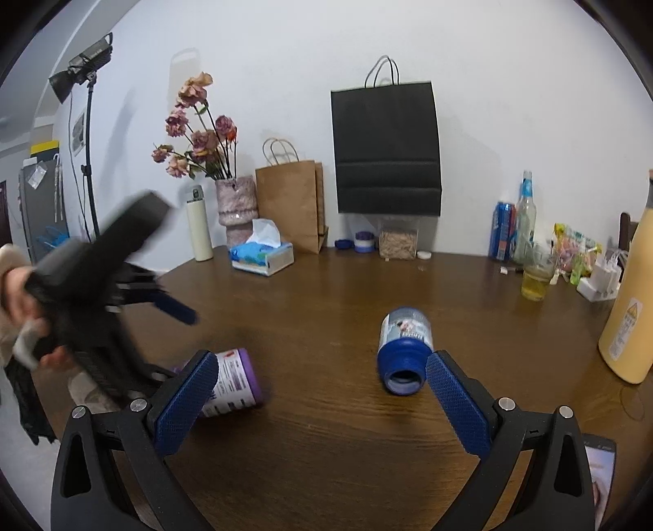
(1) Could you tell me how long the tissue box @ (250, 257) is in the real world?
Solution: 0.16 m
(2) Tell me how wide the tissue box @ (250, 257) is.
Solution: 0.07 m
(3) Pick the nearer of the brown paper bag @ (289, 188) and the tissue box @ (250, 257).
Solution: The tissue box
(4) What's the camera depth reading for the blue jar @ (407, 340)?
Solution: 0.24 m
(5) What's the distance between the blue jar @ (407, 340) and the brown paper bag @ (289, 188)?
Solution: 0.58 m
